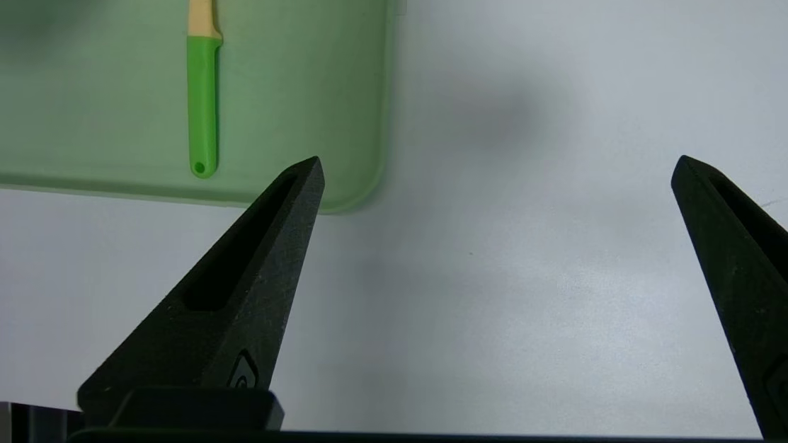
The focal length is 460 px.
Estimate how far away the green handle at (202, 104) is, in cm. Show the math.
Real size ~ 7.7 cm
Endpoints: (200, 177), (204, 37)
Size in the image = sqrt((204 - 200)**2 + (177 - 37)**2) = 140 px
Distance from the camera = focal length * real size / size in the image = 460 * 7.7 / 140 = 25.3 cm
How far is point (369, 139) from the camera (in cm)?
25.4
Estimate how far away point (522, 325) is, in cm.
25.5
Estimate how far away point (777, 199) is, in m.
0.236
